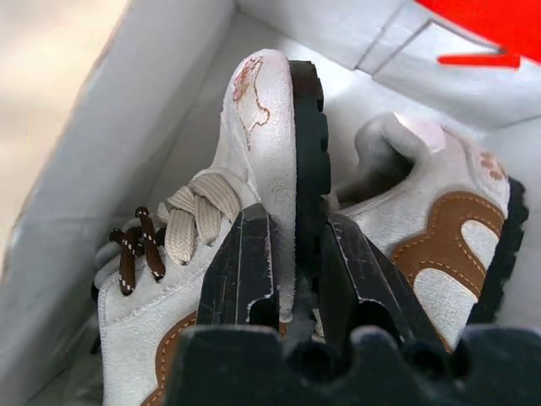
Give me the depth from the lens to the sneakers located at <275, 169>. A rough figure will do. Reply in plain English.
That's 9 cm.
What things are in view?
Two shoes, a white box, black gripper jaws, something red
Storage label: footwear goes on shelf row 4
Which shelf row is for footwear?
Footwear goes on shelf row 4.
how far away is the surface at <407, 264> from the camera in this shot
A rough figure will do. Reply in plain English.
10 cm, roughly.
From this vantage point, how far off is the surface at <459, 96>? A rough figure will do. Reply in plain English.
It's about 15 cm away.
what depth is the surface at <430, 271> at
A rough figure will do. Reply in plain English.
The camera is 10 cm from the surface at <430, 271>.
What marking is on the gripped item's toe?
A brown stitched outline
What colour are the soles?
Black
